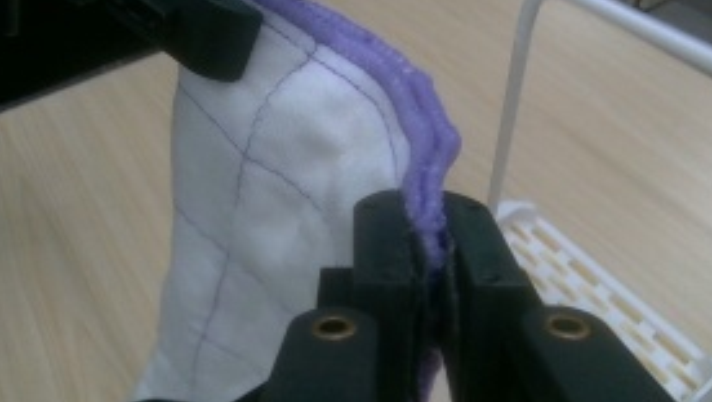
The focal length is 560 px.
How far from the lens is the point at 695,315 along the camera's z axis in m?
0.34

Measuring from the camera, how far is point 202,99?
0.14m

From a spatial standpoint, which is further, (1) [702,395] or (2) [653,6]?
(2) [653,6]

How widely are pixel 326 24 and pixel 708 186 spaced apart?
0.39m

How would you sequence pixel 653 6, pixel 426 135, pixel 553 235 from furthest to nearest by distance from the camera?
1. pixel 653 6
2. pixel 553 235
3. pixel 426 135

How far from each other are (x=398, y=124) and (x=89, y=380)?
29.2 centimetres

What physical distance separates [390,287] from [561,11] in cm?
56.3

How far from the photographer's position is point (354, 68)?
0.12 metres

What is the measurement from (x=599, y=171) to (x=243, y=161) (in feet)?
1.15

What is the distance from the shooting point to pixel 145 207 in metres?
0.41

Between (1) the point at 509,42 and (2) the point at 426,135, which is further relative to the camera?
(1) the point at 509,42

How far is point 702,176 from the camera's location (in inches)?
16.24

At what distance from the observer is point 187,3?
0.14 metres

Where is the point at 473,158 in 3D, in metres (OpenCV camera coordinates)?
(0.091, -0.033, 0.432)

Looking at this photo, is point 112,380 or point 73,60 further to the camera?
point 73,60

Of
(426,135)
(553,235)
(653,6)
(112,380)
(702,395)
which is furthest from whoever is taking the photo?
(653,6)

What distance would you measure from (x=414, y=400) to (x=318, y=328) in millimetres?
29

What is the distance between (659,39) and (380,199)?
0.16 metres

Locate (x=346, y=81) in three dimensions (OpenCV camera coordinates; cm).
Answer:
(-0.2, -2.6, 11.9)

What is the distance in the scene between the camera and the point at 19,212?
40.7 cm

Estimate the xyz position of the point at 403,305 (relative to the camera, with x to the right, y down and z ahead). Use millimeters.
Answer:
(7, 14, 77)

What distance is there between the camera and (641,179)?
16.22 inches

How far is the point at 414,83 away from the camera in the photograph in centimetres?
11.6
